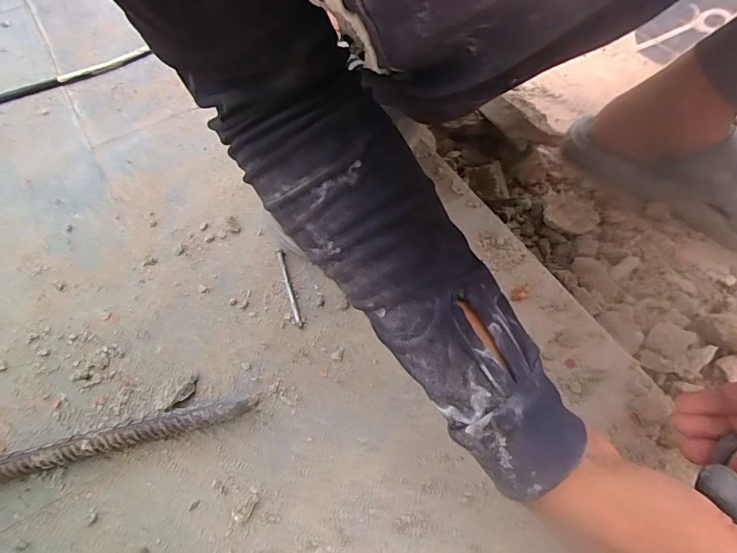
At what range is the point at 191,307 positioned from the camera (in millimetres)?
349

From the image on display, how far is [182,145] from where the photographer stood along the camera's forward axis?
0.432 metres

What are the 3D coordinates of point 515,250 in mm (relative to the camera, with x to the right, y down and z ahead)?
(123, -22, 392)

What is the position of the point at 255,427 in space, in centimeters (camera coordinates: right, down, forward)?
(-8.0, 10.6, 30.7)

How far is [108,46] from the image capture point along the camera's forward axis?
19.59 inches

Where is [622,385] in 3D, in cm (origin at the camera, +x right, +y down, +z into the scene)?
(18.3, 7.9, 34.0)

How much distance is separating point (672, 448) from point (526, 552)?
12.4 cm

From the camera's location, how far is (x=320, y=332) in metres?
0.346

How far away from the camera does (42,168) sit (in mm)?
411

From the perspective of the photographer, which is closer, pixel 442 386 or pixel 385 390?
pixel 442 386

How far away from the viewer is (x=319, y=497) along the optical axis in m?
0.289

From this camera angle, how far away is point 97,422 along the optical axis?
0.300 m

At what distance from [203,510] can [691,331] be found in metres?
0.385

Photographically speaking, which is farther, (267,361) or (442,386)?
(267,361)

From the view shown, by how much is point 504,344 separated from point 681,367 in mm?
220

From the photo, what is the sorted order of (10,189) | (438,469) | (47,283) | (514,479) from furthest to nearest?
(10,189) > (47,283) > (438,469) > (514,479)

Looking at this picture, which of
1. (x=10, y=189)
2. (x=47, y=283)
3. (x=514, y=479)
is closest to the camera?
(x=514, y=479)

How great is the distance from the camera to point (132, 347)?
0.329 meters

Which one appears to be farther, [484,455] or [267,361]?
[267,361]

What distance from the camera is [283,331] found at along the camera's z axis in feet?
1.131

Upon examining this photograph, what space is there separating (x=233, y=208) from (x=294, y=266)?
0.084 metres

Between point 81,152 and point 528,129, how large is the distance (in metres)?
0.449

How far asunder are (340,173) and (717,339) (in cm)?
31.7
